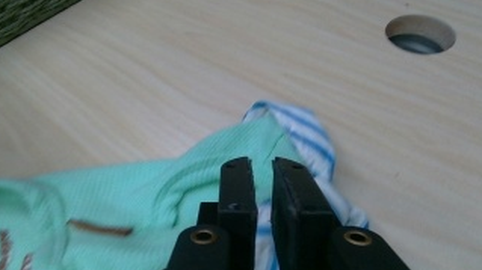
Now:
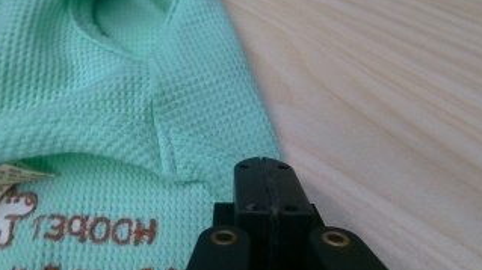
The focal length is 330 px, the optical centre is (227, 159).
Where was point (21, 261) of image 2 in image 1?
out of view
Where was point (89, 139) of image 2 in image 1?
out of view
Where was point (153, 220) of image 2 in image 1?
out of view
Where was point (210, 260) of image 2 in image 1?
on the gripper
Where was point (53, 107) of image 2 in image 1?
out of view
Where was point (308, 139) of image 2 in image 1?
out of view
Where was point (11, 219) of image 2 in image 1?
out of view
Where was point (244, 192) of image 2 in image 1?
on the gripper
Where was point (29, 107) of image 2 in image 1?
out of view
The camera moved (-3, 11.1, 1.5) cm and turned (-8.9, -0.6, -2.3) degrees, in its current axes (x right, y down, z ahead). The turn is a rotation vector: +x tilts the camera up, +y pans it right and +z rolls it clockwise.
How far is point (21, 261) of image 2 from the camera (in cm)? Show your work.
In image 1: out of view, so can't triangulate
Depth ≈ 9.0 cm
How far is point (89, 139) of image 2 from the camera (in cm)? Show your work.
In image 1: out of view, so can't triangulate
Depth ≈ 9.8 cm
